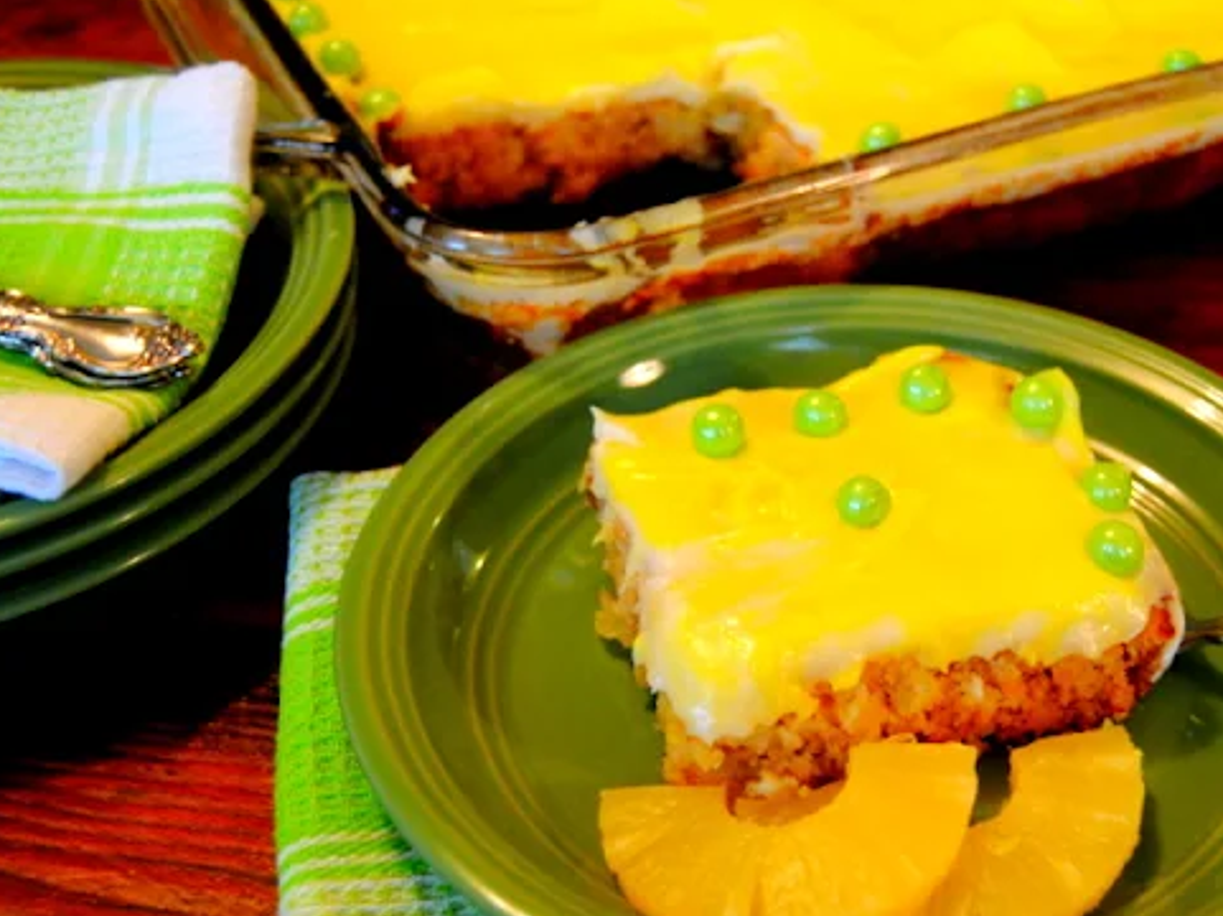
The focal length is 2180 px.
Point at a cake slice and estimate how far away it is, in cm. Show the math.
Position in the image: (875, 571)
Edges: (611, 571), (1165, 566)
Size in pixels = sqrt((1165 - 611)**2 + (571 - 566)**2) = 554 px
Physical size ~ 10.6 cm
Depth = focal length * physical size / size in pixels = 2180 * 10.6 / 554 = 41.7 cm
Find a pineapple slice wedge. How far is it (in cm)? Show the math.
Position in the image: (794, 853)
Edges: (619, 884), (967, 823)
Size in pixels = sqrt((967 - 619)**2 + (884 - 823)**2) = 353 px
Physical size ~ 6.1 cm
Depth = focal length * physical size / size in pixels = 2180 * 6.1 / 353 = 37.7 cm
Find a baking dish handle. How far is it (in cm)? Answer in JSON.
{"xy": [219, 34], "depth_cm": 59.5}
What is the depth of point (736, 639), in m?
0.402
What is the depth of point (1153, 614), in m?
0.425
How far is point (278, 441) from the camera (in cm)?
45.2
